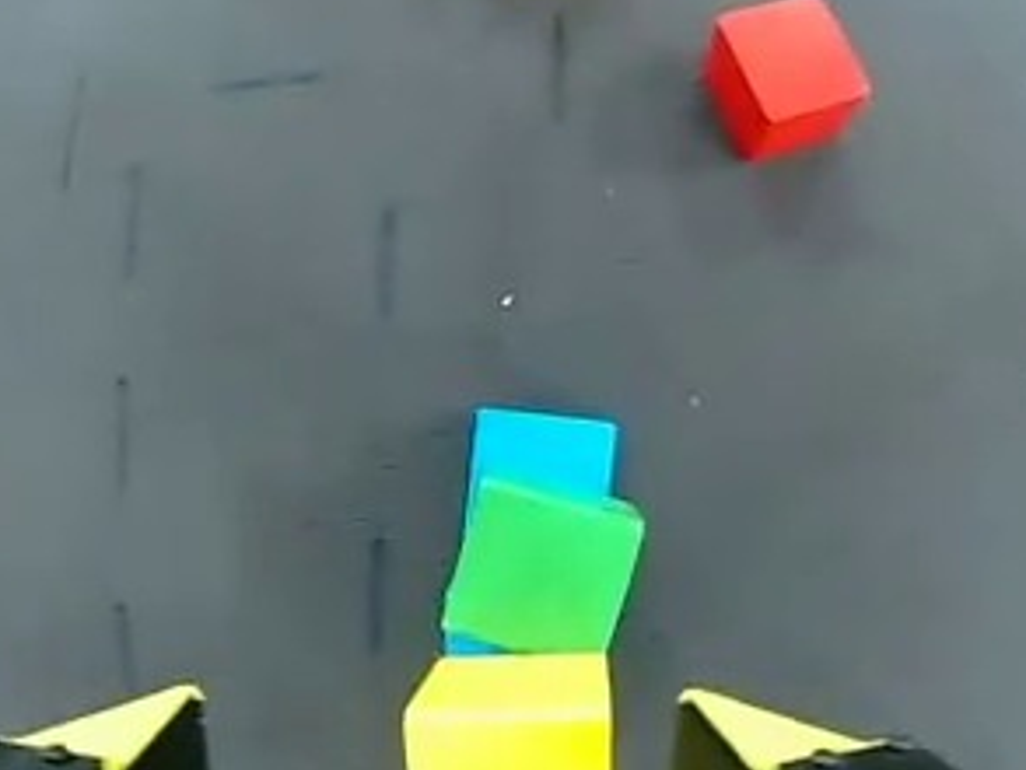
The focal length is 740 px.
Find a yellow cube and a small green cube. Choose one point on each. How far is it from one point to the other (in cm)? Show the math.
Yellow cube: pixel (509, 729), depth ≈ 9.8 cm
Small green cube: pixel (548, 561), depth ≈ 12.6 cm
Difference in the image plane ≈ 2.2 cm
Depth difference = 12.6 - 9.8 = 2.8 cm
Distance = √(difference in the image plane² + depth difference²) = √(2.2² + 2.8²) = 3.6 cm
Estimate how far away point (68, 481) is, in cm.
21.5
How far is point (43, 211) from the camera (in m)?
0.218
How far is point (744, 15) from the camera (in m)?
0.144
